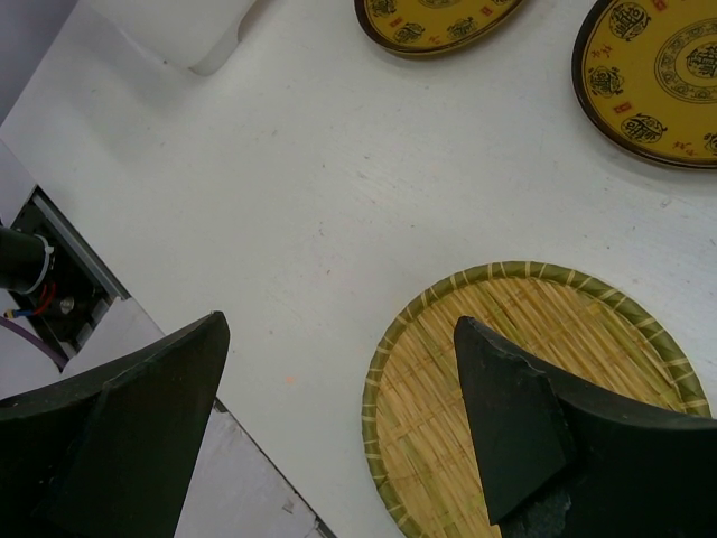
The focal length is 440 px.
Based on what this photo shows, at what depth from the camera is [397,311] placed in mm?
302

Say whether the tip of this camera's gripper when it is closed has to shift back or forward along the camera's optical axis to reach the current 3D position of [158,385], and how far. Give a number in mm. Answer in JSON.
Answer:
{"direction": "back", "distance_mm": 51}

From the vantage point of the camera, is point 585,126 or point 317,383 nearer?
point 585,126

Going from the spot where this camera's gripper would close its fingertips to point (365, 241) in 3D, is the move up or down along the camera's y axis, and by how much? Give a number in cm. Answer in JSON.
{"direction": "up", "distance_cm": 4.2}

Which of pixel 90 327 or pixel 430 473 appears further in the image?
pixel 90 327

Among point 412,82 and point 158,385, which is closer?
point 158,385

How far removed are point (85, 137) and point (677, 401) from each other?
614 mm

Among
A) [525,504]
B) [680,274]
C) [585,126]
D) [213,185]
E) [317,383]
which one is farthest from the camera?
[213,185]

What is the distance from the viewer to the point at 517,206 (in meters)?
0.283

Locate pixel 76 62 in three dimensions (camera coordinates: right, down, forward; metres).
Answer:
(-0.368, -0.279, 0.565)

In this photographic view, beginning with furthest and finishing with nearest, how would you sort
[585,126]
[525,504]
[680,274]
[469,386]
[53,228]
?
[53,228] > [585,126] > [680,274] > [469,386] > [525,504]

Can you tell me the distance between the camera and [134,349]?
15.83 inches

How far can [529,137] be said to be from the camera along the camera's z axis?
29.0 centimetres

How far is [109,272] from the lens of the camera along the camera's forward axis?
0.445 metres

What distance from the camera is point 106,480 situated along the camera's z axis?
0.258 ft

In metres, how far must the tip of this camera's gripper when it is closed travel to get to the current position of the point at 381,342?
0.132

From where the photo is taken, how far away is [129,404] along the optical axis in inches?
3.38

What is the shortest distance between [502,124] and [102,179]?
425mm

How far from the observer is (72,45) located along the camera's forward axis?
0.579 meters

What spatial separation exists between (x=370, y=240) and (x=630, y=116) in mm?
181

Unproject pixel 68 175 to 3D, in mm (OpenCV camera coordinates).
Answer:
(-344, -119, 515)

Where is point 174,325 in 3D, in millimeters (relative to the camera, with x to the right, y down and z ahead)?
(-164, 44, 388)

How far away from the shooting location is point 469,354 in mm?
131

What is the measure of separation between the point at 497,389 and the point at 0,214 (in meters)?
0.682

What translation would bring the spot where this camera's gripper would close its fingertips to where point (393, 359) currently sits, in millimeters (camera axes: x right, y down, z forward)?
(28, 36, 127)

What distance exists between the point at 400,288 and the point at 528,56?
18.4cm

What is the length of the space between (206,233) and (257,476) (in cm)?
21.0
